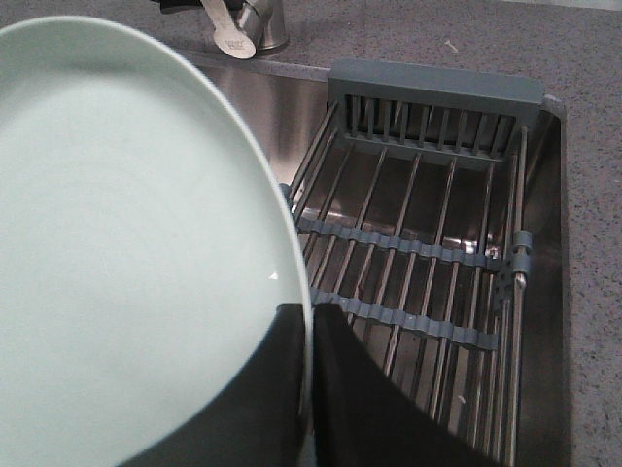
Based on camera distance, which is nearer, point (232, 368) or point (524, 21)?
point (232, 368)

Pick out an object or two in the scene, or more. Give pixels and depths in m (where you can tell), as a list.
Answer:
- rack (428,195)
- plate (137,244): 0.157 m

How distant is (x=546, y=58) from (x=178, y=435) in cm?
49.4

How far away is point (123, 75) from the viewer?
0.163 meters

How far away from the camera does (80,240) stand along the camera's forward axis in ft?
0.537

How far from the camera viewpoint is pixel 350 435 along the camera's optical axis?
6.5 cm

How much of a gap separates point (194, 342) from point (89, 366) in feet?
0.123

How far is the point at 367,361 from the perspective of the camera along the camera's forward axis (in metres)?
0.089

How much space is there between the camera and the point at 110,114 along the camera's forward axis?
16.7cm

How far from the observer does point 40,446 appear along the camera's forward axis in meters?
0.151

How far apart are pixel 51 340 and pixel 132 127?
0.075 m

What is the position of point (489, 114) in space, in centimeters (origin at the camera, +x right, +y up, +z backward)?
(15.3, 8.8, -42.3)

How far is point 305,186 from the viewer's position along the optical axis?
0.439 metres

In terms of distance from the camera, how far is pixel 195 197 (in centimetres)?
15.5

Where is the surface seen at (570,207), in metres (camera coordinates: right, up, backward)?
(0.179, 0.005, -0.340)

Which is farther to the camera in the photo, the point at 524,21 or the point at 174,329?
the point at 524,21

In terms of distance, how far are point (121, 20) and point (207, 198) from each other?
1.758 ft

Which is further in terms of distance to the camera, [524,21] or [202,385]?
[524,21]
